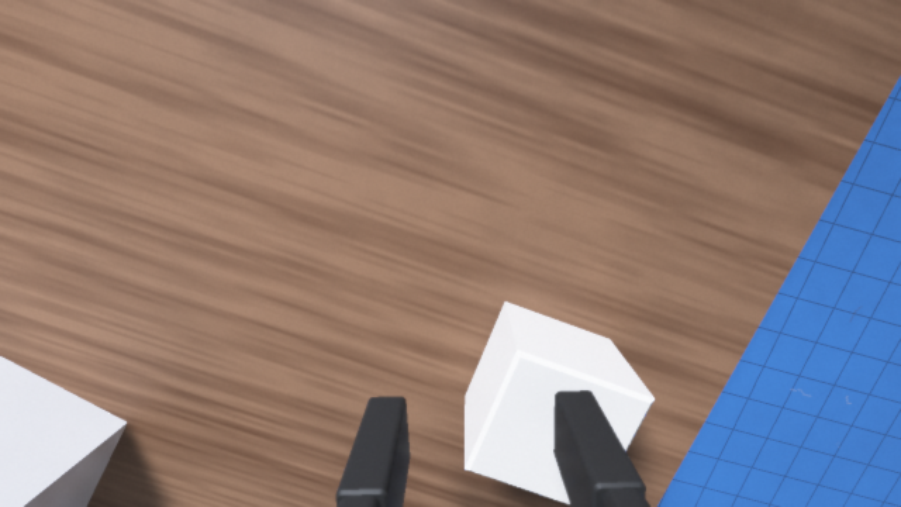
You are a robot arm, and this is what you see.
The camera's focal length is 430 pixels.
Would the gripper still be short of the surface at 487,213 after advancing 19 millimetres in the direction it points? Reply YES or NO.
YES
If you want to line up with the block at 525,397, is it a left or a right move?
Should be right.
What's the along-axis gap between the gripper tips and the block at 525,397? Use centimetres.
I'd say 0.7 centimetres.
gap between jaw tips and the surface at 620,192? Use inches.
It measures 3.0 inches.
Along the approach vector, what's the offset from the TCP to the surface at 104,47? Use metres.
0.046 metres in the pointing direction.
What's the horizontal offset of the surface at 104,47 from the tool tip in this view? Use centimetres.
It comes to 10.5 centimetres to the left.
